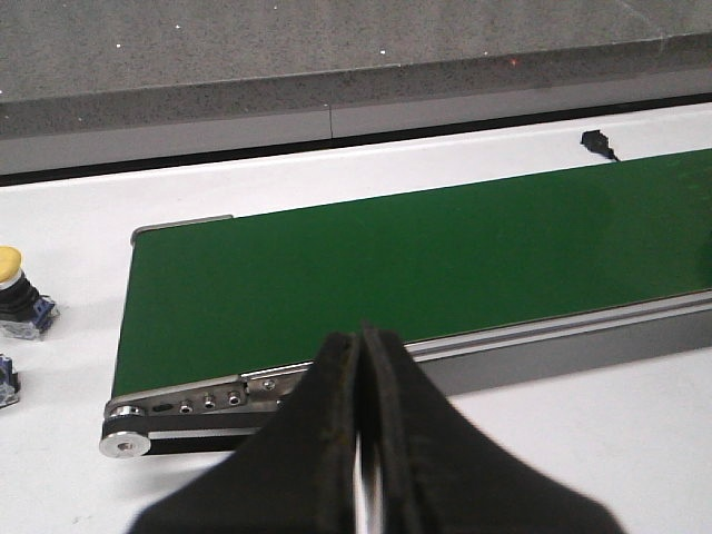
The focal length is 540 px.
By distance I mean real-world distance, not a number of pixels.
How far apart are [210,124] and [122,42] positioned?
0.150 m

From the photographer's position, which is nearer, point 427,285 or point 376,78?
point 427,285

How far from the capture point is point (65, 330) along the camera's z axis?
0.450 metres

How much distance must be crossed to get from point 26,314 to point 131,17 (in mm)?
420

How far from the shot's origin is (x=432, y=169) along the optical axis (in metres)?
0.596

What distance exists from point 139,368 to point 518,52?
484 millimetres

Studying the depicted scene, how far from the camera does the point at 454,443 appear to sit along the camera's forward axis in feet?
0.242

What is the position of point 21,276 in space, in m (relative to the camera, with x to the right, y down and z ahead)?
(-0.252, 0.026, 0.414)

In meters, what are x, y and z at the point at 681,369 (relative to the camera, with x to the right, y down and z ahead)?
(0.239, 0.094, 0.406)

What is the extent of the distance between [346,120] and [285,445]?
571mm

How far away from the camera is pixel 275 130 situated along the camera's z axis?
61.2 cm

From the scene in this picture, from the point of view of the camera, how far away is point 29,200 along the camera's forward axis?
0.575 meters

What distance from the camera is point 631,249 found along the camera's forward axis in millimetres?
404

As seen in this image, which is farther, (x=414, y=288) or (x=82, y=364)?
(x=82, y=364)

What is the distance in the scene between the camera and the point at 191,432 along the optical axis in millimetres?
322

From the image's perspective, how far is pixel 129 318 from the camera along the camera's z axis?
370mm

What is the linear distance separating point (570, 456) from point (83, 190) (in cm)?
52.3

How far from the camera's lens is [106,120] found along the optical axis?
1.859 ft

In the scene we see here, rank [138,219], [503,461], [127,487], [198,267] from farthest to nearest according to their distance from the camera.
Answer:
[138,219], [198,267], [127,487], [503,461]

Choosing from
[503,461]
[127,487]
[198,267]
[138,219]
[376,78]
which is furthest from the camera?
[376,78]

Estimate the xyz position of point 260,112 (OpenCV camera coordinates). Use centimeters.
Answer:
(-10.4, -14.0, 59.1)

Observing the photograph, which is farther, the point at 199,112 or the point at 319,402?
the point at 199,112

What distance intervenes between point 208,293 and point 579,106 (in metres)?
0.509
